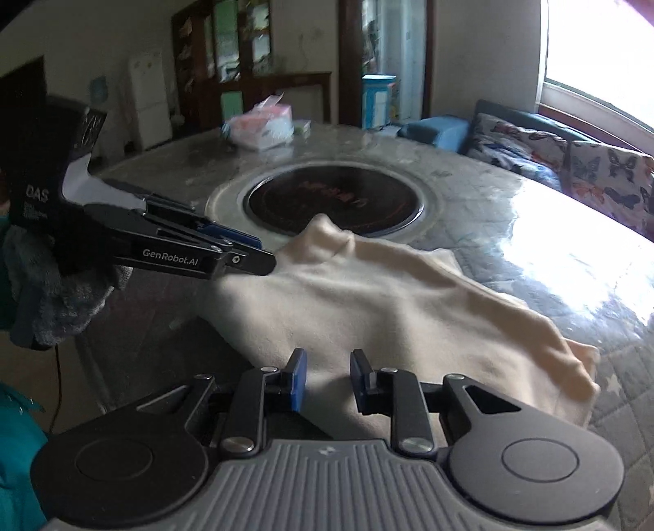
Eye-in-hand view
> Would you say the pink tissue box sits under 100 cm away from the camera? It may not be in the frame, in which case answer "None".
Yep.
> I'm checking: the cream garment @ (388, 302) further than 47 cm from the camera? It may not be in the frame, in which case answer "None".
Nope.
> Give the pixel coordinates of the black hob. It may not be in the frame, in which case answer "None".
(335, 200)
> Tell me the distance from the camera to the spot at (228, 39). (Unit: centimetres) Round it. Number only.
340
